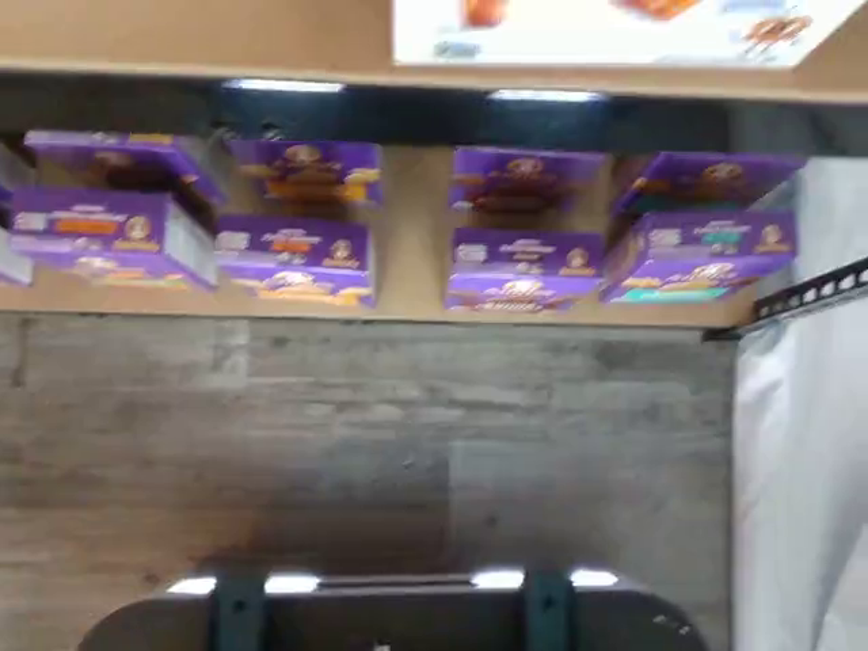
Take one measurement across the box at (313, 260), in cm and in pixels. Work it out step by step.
True size ~ 13.9 cm
Endpoints: (217, 251), (372, 267)
Apparent size = sqrt((372 - 217)**2 + (267 - 251)**2) = 156 px
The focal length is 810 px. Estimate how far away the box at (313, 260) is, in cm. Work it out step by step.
Depth = focal length * true size / apparent size = 810 * 13.9 / 156 = 72.2 cm
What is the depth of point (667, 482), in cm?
100.0
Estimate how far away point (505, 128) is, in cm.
33.3
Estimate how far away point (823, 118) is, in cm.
32.1
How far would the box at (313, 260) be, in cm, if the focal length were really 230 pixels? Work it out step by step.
Depth = focal length * true size / apparent size = 230 * 13.9 / 156 = 20.5 cm
